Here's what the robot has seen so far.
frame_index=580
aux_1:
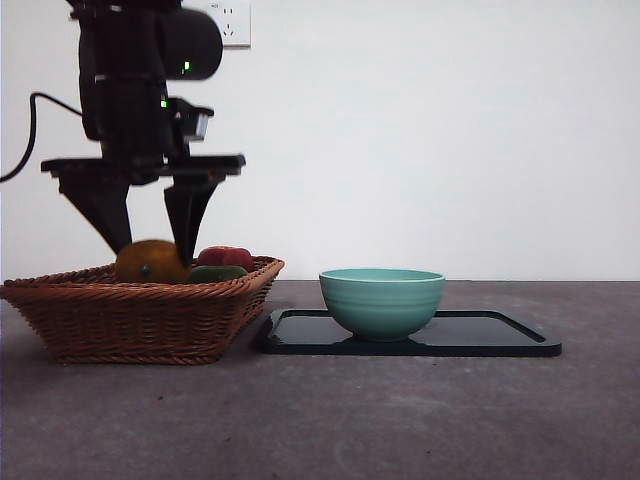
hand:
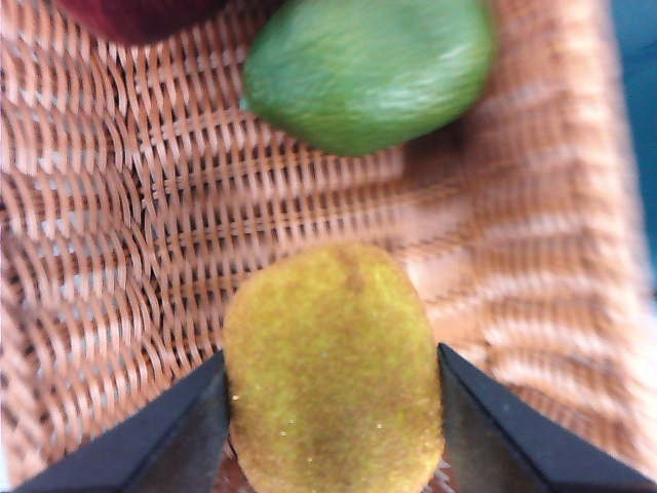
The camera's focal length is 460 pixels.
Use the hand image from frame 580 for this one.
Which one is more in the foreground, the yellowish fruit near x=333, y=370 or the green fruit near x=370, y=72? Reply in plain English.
Measured from the camera, the closer of the yellowish fruit near x=333, y=370 and the green fruit near x=370, y=72 is the yellowish fruit.
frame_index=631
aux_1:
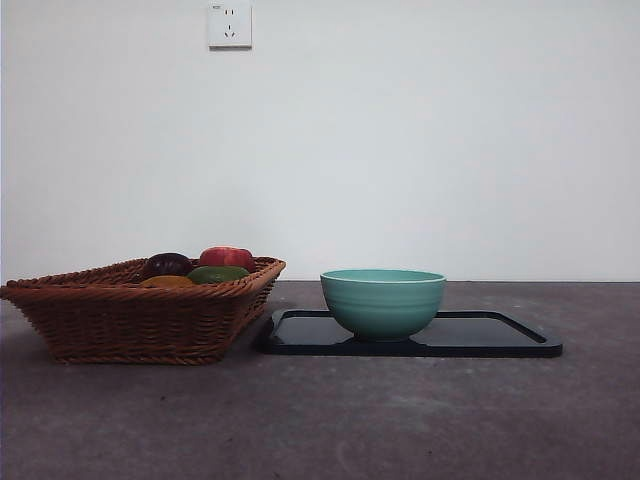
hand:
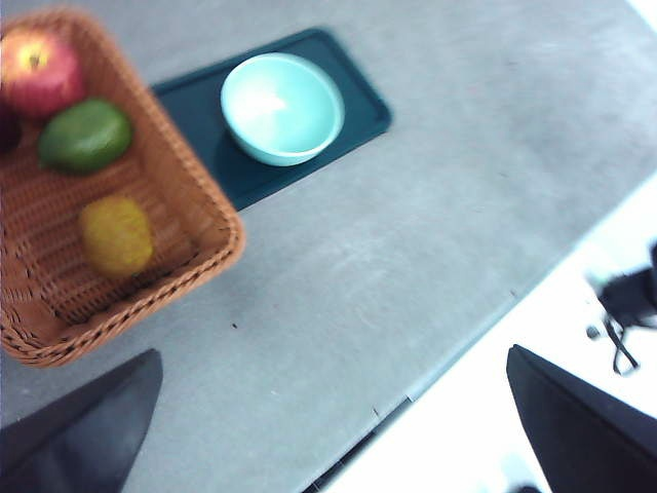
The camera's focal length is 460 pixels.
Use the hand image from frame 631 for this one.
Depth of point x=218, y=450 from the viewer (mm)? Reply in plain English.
The photo places point x=218, y=450 at a depth of 396 mm.
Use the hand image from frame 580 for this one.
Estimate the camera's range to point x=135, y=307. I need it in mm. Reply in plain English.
The z-distance from the camera to point x=135, y=307 is 183 mm.
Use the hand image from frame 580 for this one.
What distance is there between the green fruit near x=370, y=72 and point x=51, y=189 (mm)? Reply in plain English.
Measured in 3D, the distance from the green fruit near x=370, y=72 to point x=51, y=189 is 112 mm.
